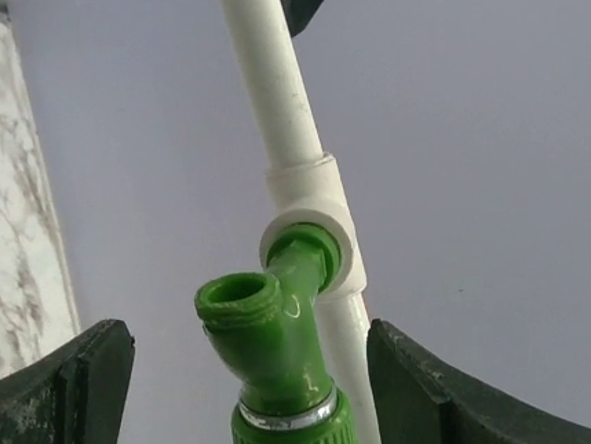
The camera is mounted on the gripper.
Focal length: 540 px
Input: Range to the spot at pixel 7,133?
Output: 0.681 m
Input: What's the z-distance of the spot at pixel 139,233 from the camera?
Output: 0.722 m
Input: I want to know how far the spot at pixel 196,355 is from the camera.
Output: 0.690 m
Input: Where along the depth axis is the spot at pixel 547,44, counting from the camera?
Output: 0.653 m
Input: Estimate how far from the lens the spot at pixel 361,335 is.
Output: 0.258 m
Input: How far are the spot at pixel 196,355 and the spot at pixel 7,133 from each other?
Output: 0.376 m
